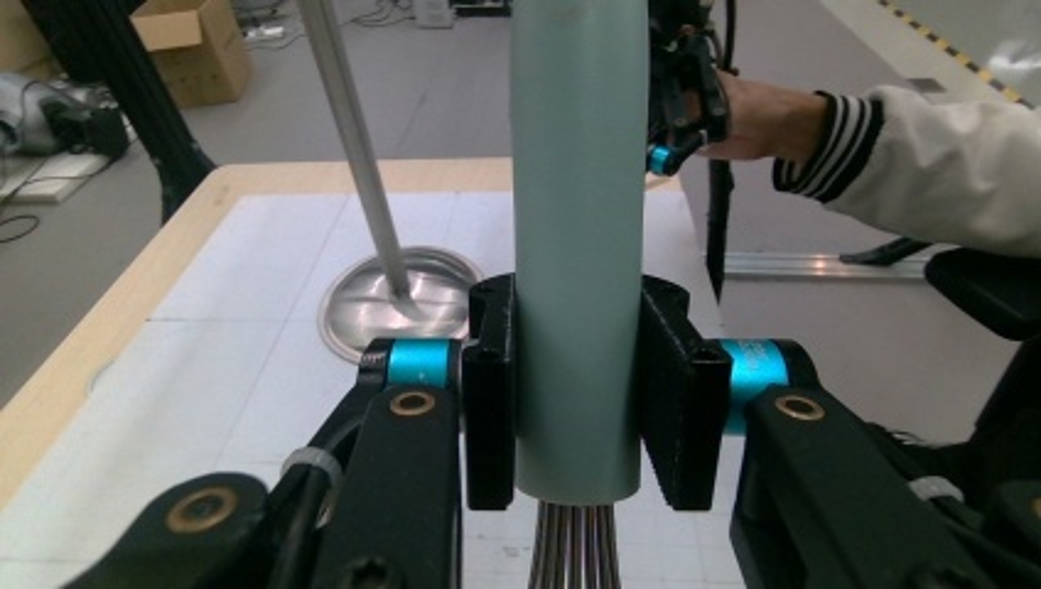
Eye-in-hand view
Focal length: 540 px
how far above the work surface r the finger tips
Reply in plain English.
I'd estimate 0.250 meters.
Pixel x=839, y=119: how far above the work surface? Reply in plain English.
Its height is 0.150 meters.
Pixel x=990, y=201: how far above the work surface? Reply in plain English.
It's 0.107 meters up.
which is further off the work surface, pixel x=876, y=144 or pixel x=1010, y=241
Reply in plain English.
It's pixel x=876, y=144.
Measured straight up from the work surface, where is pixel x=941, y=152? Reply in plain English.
Its height is 0.135 meters.
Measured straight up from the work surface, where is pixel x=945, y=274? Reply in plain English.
It's 0.044 meters up.
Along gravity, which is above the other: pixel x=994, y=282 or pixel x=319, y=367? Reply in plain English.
Pixel x=994, y=282 is higher.
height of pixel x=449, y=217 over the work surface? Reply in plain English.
It's 0.000 meters up.
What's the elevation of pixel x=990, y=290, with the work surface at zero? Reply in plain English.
Its height is 0.050 meters.
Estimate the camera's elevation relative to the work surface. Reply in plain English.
It's 0.335 meters up.
